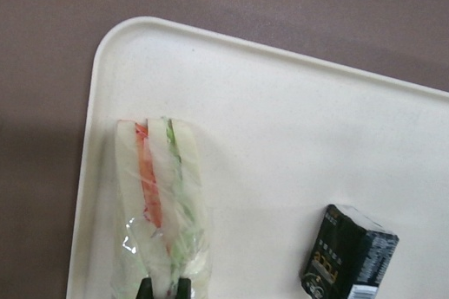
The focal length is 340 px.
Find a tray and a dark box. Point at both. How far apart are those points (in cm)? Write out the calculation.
Tray: pixel (300, 133), depth ≈ 24.3 cm
Dark box: pixel (353, 250), depth ≈ 22.4 cm
Difference in the image plane ≈ 8.6 cm
Depth difference = 24.3 - 22.4 = 1.9 cm
Total distance = sqrt(difference in the image plane^2 + depth difference^2) = sqrt(8.6^2 + 1.9^2) = 8.8 cm
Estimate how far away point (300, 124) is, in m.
0.241
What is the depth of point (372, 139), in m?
0.251
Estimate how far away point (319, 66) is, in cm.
23.1
